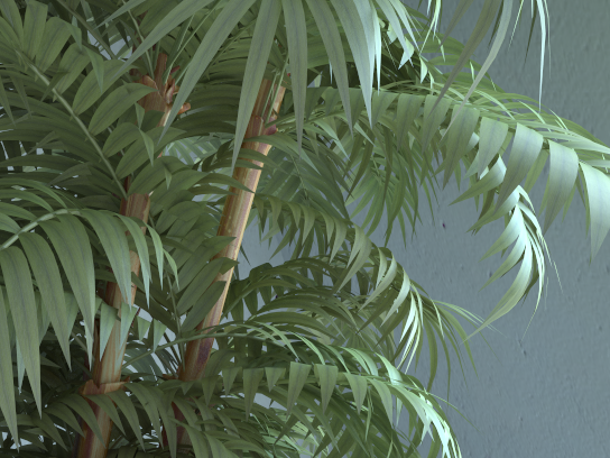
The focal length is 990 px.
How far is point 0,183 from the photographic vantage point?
697 mm

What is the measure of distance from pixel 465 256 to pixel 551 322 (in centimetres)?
21

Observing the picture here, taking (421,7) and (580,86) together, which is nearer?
(580,86)

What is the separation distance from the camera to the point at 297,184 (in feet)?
3.85

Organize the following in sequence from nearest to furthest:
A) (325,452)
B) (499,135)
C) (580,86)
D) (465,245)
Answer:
(499,135) → (325,452) → (580,86) → (465,245)

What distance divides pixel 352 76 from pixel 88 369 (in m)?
0.41

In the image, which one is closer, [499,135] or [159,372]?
[499,135]

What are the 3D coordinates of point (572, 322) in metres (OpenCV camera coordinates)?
(0.48, 0.17, 1.78)

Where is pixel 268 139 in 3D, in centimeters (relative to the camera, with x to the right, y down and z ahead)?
(-3, -8, 90)

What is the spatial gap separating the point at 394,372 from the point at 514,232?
8.7 inches

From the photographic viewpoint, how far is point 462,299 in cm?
197

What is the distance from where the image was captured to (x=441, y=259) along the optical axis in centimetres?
197

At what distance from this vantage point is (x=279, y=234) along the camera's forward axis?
234cm

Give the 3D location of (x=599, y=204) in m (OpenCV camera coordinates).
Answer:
(0.17, -0.01, 0.57)

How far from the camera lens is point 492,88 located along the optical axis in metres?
1.15

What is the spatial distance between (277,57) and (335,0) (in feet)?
1.05

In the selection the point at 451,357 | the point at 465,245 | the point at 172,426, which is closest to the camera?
the point at 172,426

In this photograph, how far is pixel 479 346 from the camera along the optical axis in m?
2.00

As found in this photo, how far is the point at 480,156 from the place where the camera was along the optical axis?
0.61 meters

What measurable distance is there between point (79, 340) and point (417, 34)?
0.55m

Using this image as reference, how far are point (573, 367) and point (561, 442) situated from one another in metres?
0.20

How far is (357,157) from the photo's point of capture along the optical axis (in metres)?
1.18

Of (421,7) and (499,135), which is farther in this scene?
(421,7)
